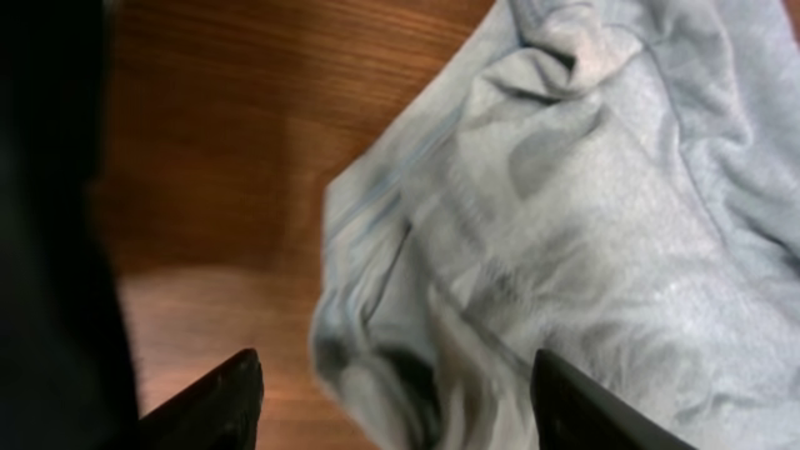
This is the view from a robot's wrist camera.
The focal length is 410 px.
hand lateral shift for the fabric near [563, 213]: 6.1cm right.
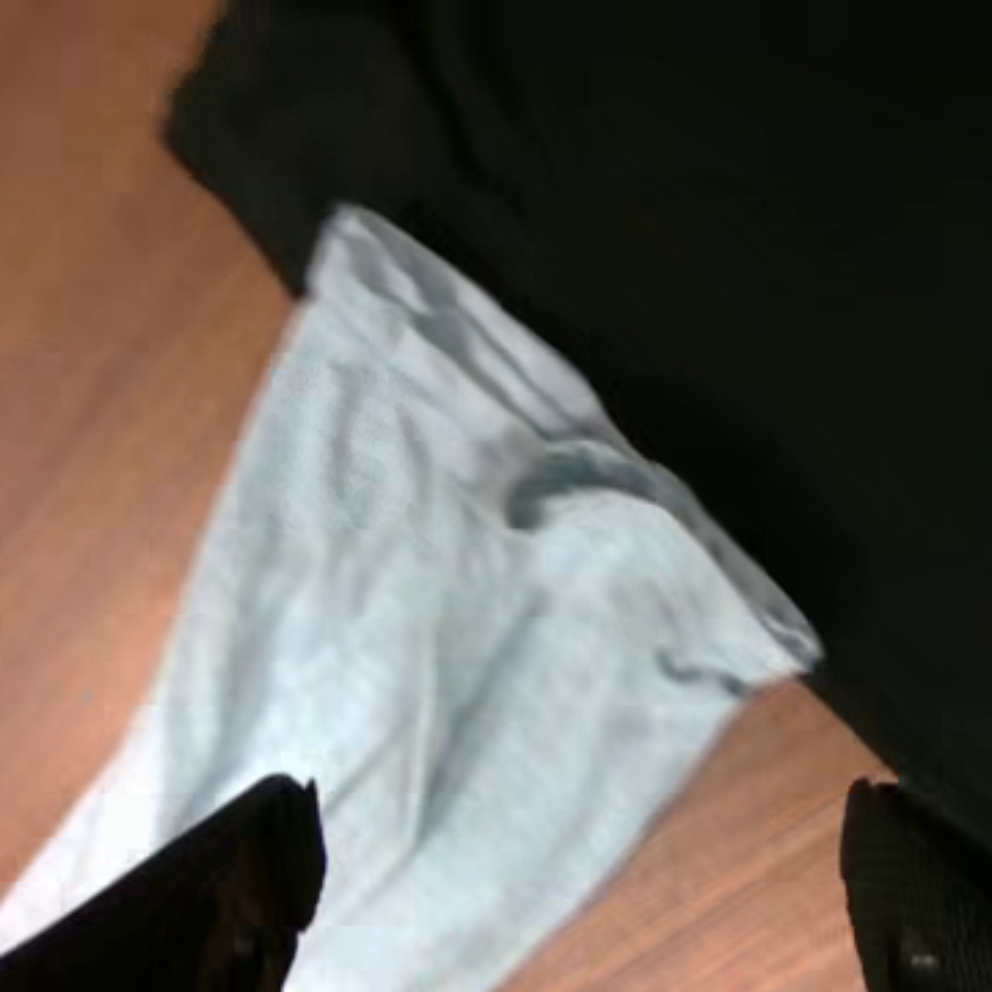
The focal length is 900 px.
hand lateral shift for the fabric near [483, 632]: 3.3cm left.
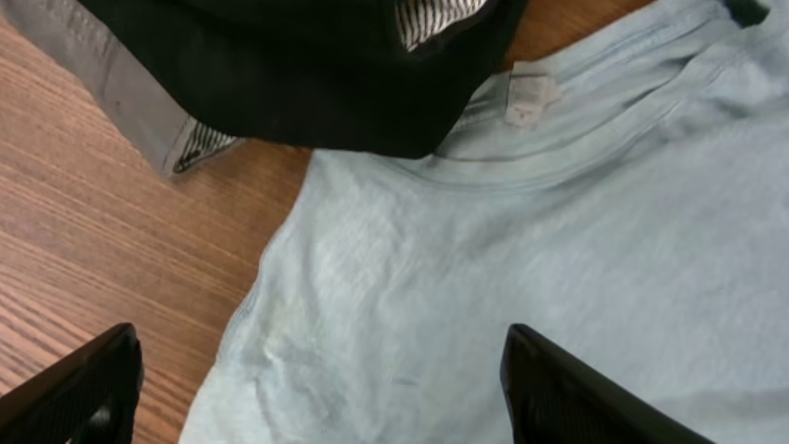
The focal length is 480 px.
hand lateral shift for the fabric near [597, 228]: 13.8cm right.
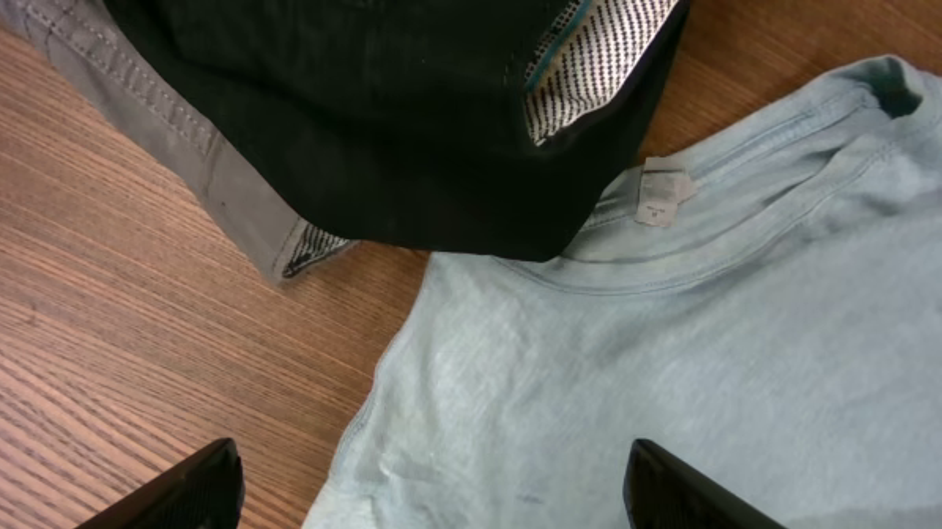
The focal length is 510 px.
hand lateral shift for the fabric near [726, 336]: 13.7cm right.
